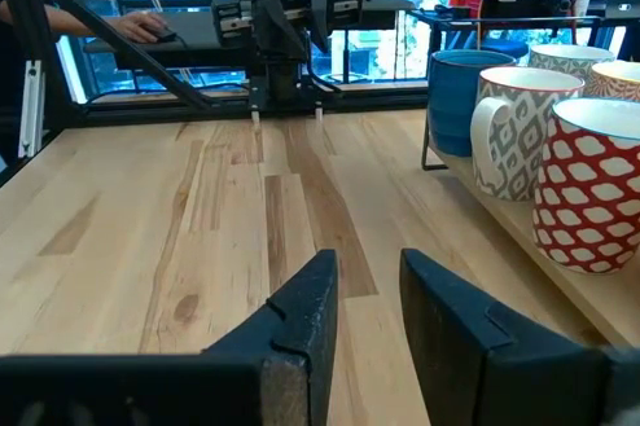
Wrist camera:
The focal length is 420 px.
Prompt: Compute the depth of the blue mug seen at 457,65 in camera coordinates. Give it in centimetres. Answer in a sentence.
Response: Along the camera's viewing axis, the blue mug seen at 457,65 is 41.2 cm out.

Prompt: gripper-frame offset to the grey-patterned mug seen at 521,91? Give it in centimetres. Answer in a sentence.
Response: My fingers reach the grey-patterned mug seen at 521,91 once I move 13.8 cm to the right, 1.5 cm up and 24.1 cm forward.

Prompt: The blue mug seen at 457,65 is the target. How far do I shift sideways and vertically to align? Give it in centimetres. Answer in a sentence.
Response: Lining up the fingers on the blue mug seen at 457,65 means moving them 11.3 cm to the right and 2.9 cm up.

